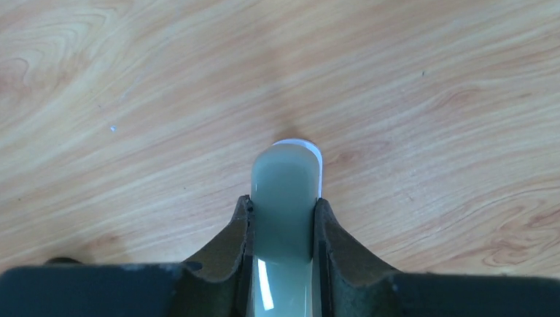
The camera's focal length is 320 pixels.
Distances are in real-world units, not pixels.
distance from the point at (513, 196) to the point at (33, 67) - 0.263 m
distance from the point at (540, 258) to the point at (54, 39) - 0.286 m
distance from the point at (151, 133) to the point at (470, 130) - 0.167 m
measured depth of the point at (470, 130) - 0.156 m
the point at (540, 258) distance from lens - 0.167 m
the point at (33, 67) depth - 0.170 m
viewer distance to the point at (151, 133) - 0.172 m
